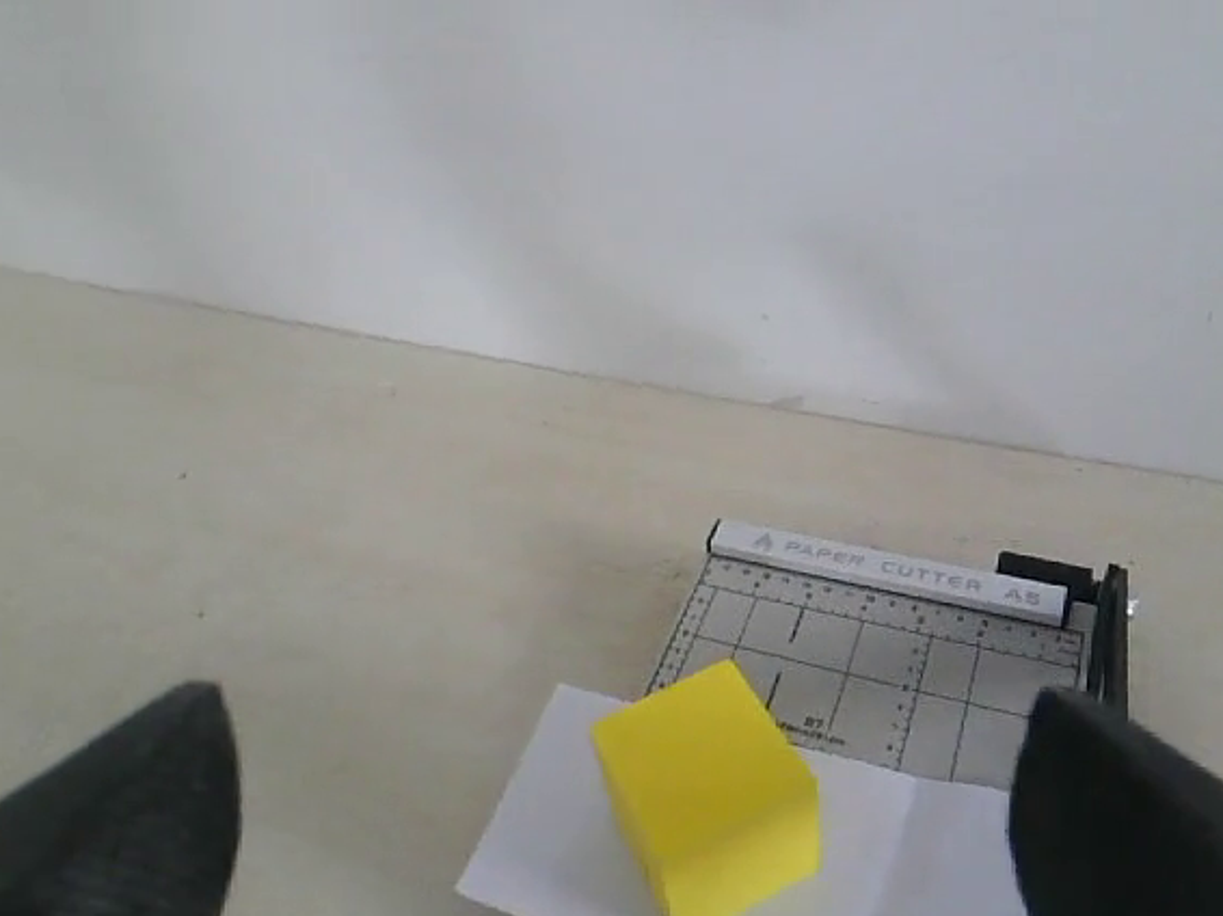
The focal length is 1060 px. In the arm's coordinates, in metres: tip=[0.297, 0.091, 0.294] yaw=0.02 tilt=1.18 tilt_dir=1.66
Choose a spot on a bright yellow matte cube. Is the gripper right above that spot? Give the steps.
Bright yellow matte cube: at (711, 789)
Where the gripper would land: below the image
Gap right in the image ≈ -0.002 m
Gap up in the image ≈ 0.129 m
Image right, in the arm's axes = (cos(yaw), sin(yaw)) = (cos(0.02), sin(0.02)) = (1.000, 0.020)
Image up, in the arm's axes = (-sin(yaw), cos(yaw)) = (-0.020, 1.000)
Move = gap right × image right + gap up × image up = -0.002 × (1.000, 0.020) + 0.129 × (-0.020, 1.000) = (-0.005, 0.129) m
New position = tip + move = (0.297, 0.091) + (-0.005, 0.129) = (0.292, 0.220) m
Length of the move = √((-0.005)² + 0.129²) = 0.129 m
Lined up (within 0.02 m)? 0.129 ≥ 0.02, so no
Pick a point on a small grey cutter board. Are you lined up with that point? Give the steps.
Small grey cutter board: at (889, 659)
Where the gripper would land: below the image
Gap right in the image ≈ 0.075 m
Gap up in the image ≈ 0.223 m
Image right, in the arm's axes = (cos(yaw), sin(yaw)) = (cos(0.02), sin(0.02)) = (1.000, 0.020)
Image up, in the arm's axes = (-sin(yaw), cos(yaw)) = (-0.020, 1.000)
Move = gap right × image right + gap up × image up = 0.075 × (1.000, 0.020) + 0.223 × (-0.020, 1.000) = (0.071, 0.225) m
New position = tip + move = (0.297, 0.091) + (0.071, 0.225) = (0.368, 0.316) m
Length of the move = √(0.071² + 0.225²) = 0.236 m
Lined up (within 0.02 m)? 0.236 ≥ 0.02, so no
